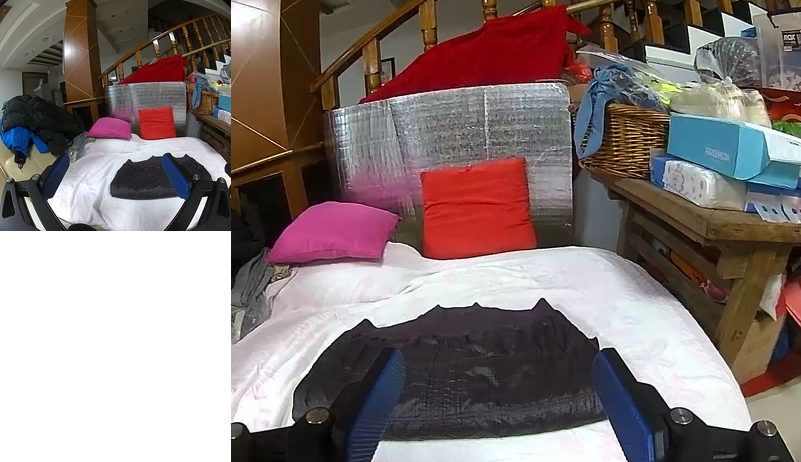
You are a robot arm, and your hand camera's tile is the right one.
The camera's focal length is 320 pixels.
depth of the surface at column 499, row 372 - 47 cm
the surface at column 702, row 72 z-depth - 97 cm
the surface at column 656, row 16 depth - 118 cm
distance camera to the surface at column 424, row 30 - 111 cm
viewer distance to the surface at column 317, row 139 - 114 cm
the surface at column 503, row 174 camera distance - 122 cm
